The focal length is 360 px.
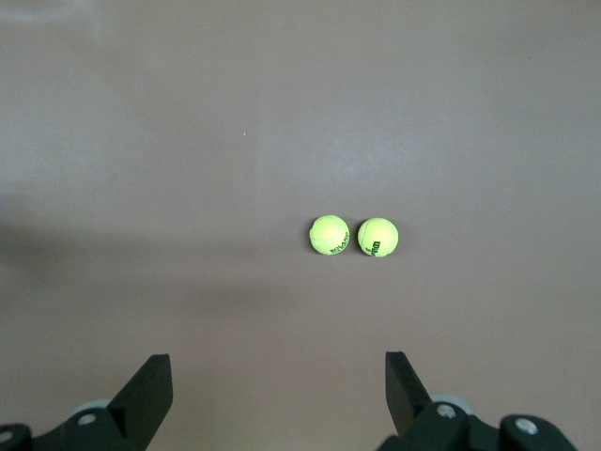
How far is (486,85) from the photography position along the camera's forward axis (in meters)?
0.625

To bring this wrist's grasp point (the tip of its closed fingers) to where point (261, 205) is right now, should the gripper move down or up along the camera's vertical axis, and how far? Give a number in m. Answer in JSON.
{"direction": "up", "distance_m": 0.098}

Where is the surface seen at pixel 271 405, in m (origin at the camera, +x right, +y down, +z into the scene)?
(-0.059, 0.340, 0.689)

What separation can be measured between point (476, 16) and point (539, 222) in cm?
37.6

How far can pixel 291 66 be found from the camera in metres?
0.621

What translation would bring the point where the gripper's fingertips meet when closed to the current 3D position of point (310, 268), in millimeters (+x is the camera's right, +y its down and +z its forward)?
(24, 15, 496)

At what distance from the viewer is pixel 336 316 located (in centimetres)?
67.0

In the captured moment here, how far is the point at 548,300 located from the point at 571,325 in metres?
0.067

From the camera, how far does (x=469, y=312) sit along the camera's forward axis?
2.200 ft

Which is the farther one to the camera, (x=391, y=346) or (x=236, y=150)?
(x=391, y=346)

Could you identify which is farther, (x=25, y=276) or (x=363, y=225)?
(x=25, y=276)

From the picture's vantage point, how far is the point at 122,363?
2.227 feet

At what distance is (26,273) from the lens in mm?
658

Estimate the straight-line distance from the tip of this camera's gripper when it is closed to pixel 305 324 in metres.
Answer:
0.522

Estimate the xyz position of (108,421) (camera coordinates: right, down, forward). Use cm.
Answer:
(-5.6, 5.5, 10.3)

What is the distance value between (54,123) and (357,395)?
736 mm

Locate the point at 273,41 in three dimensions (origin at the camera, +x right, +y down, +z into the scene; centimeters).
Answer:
(-5.0, -31.6, 61.6)

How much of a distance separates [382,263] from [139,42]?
1.876 feet

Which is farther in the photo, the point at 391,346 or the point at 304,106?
the point at 391,346

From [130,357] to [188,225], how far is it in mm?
275

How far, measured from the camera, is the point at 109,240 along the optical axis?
652 mm

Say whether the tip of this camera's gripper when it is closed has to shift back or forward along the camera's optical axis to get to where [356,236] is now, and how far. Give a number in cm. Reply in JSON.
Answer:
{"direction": "forward", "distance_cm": 49.1}

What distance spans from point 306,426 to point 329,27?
0.726 m

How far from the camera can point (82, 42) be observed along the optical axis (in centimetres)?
61.5

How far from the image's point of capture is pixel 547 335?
676mm
